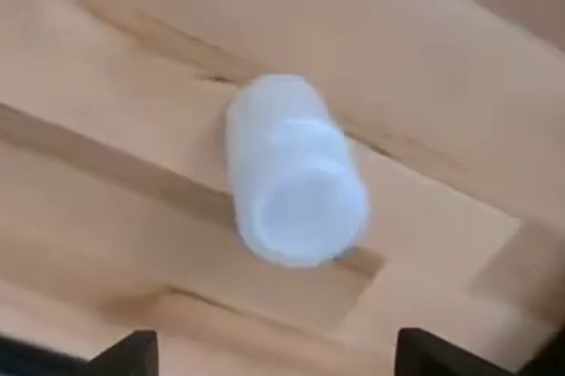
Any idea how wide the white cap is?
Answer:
Edge to edge, the white cap spans 2.9cm.
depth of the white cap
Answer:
The image puts the white cap at a depth of 12.8cm.
